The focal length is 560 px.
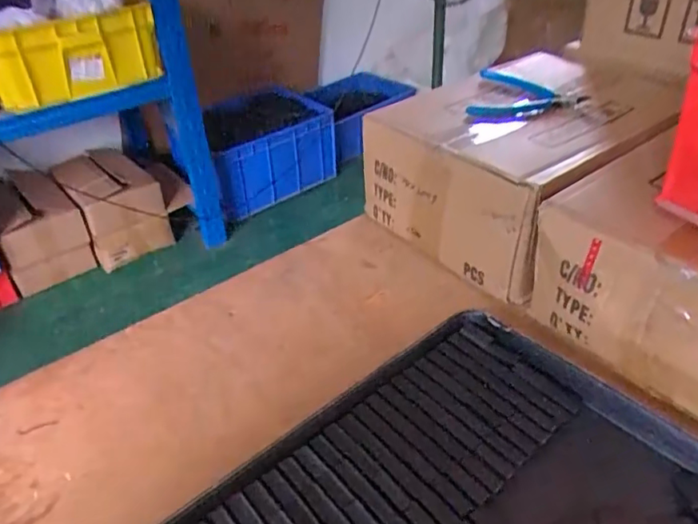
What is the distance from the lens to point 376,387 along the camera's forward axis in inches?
18.89

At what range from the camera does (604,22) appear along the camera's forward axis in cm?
73.5

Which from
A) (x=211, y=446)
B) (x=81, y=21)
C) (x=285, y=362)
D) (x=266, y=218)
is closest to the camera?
(x=211, y=446)

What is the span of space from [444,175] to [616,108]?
0.756 feet

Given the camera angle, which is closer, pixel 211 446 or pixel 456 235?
pixel 211 446

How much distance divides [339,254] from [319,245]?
38 mm

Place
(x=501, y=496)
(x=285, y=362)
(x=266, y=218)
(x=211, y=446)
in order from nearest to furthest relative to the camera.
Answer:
(x=501, y=496) < (x=211, y=446) < (x=285, y=362) < (x=266, y=218)

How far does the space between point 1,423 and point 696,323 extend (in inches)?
22.90

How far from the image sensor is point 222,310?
603mm

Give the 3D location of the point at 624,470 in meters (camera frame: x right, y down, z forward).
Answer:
(0.205, 0.155, 0.414)

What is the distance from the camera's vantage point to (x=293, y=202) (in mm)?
2134

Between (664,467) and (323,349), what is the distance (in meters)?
0.305

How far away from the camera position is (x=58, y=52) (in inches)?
55.65

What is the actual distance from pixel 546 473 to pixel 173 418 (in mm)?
310

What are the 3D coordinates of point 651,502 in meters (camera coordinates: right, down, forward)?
(0.212, 0.168, 0.389)

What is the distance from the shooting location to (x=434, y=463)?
42.9 cm

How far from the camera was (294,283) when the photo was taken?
0.630m

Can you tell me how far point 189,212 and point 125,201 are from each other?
0.783ft

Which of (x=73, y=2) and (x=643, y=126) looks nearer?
(x=643, y=126)

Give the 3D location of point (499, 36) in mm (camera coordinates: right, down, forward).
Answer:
(604, -905, 2240)

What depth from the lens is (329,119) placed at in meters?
1.919

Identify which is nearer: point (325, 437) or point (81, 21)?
point (325, 437)

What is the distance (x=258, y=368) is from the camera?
527 millimetres
